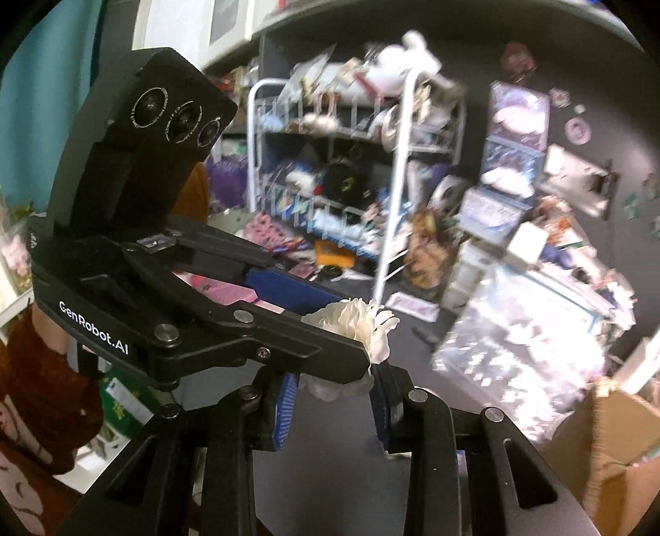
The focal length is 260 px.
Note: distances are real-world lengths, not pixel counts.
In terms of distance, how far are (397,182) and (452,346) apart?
0.743ft

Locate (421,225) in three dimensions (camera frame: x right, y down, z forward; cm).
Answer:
(15.0, -7.1, 40.6)

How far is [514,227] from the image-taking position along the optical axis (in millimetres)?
303

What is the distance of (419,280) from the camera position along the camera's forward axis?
44.5cm

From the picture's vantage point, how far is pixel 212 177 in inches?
26.03

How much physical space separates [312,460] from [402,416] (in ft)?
0.661

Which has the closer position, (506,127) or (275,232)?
(506,127)

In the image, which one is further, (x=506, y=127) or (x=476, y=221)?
(x=476, y=221)

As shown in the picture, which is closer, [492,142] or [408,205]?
[492,142]

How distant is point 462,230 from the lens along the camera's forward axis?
364 mm

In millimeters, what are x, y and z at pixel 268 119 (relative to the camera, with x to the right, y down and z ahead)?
(-122, -301, 453)

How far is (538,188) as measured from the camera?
0.897 ft

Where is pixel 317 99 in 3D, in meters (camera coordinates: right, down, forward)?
(-0.019, -0.260, 0.341)

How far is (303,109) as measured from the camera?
37.4 cm

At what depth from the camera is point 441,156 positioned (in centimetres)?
43.2

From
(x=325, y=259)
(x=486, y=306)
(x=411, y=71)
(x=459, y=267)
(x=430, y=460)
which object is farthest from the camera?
(x=325, y=259)

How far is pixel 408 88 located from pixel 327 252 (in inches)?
12.81

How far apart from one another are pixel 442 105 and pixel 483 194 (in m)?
0.193

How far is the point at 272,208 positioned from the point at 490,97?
1.505 feet

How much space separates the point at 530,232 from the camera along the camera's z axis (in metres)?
0.271

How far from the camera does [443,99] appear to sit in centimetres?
36.1

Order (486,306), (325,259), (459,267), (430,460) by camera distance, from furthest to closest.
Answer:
(325,259) > (459,267) > (486,306) > (430,460)

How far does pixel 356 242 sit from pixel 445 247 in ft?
0.478
